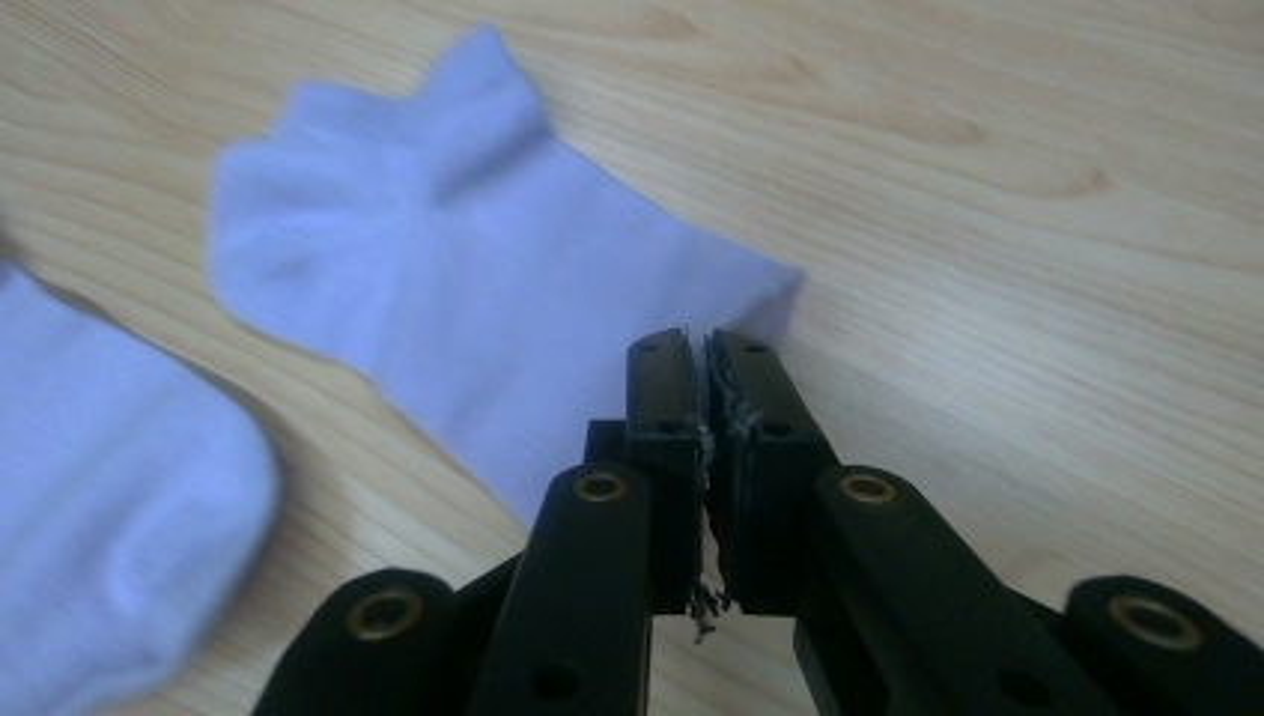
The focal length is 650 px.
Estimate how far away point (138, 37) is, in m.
0.194
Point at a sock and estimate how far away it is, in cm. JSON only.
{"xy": [436, 249], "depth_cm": 17.2}
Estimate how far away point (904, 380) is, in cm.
15.8
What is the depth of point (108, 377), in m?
0.165
